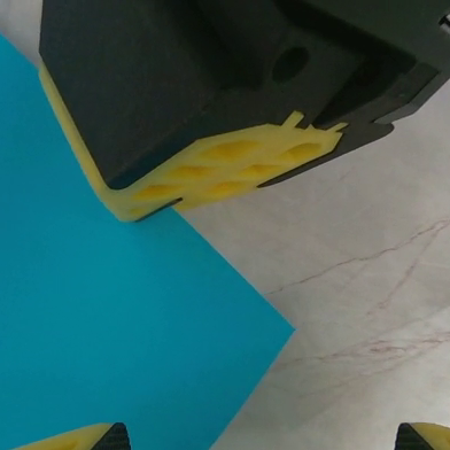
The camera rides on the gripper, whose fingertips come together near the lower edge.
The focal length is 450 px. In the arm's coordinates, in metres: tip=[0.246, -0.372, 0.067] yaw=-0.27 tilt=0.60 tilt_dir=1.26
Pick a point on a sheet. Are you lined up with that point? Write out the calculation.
Sheet: pixel (47, 288)
Where the gripper would land if lowered straight down: (256, 412)
Error right in the image: about -0.067 m
Error up in the image: about 0.039 m
Image right, in the arm's axes = (cos(yaw), sin(yaw)) = (cos(-0.27), sin(-0.27)) = (0.964, -0.267)
Image up, in the arm's axes = (-sin(yaw), cos(yaw)) = (0.267, 0.964)
Move = error right * image right + error up * image up = -0.067 * (0.964, -0.267) + 0.039 * (0.267, 0.964) = (-0.054, 0.055) m
Goal = tip + move = (0.246, -0.372) + (-0.054, 0.055) = (0.192, -0.317) m
Distance to move = sqrt((-0.054)^2 + 0.055^2) = 0.077 m
Lined up (within 0.02 m)? 0.077 >= 0.02, so no
